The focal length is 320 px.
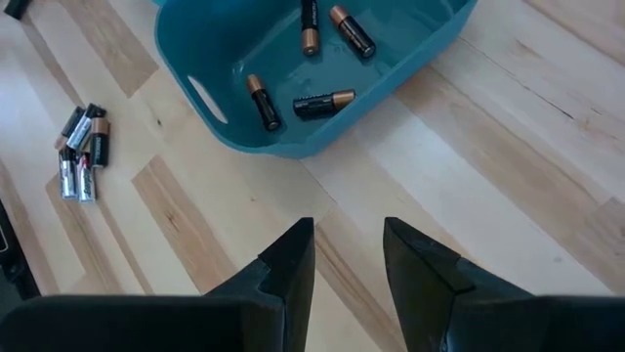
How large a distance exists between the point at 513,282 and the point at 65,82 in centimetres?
47.1

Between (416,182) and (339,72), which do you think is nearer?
(416,182)

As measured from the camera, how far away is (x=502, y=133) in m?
0.22

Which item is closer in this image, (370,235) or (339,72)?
(370,235)

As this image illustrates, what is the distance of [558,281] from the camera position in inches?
7.59

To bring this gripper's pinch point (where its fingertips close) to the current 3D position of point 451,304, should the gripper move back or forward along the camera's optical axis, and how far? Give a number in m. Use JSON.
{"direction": "back", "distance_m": 0.046}

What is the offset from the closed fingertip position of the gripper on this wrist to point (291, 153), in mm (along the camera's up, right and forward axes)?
(36, -28, 103)

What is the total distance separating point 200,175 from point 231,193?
3.7 centimetres

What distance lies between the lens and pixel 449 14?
0.24 meters

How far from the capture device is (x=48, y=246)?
0.32m

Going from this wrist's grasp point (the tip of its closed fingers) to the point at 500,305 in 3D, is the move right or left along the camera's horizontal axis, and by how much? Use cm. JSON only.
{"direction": "right", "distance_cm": 1.9}

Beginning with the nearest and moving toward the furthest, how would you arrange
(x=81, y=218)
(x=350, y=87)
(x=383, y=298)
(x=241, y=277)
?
1. (x=241, y=277)
2. (x=383, y=298)
3. (x=350, y=87)
4. (x=81, y=218)

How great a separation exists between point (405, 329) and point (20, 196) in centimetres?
43.1

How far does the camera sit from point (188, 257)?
26.9cm

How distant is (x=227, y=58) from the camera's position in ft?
0.87

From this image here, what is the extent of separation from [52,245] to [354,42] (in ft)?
1.15

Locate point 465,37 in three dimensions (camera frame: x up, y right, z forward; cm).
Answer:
(10.6, 11.1, 23.7)

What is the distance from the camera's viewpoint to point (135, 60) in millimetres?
331

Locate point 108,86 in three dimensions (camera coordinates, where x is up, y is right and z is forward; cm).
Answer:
(9.8, -22.2, 33.5)

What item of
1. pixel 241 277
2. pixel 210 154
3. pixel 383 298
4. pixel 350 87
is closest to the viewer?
pixel 241 277

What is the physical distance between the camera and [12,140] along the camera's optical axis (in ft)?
1.19

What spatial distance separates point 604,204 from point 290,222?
0.21 metres

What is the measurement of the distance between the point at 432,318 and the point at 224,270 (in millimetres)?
217

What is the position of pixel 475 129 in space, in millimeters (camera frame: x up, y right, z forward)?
(35, 111, 223)

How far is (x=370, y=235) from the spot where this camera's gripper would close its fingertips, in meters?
0.13

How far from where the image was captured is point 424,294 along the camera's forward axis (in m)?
0.07

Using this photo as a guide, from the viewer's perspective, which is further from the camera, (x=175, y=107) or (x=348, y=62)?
(x=175, y=107)
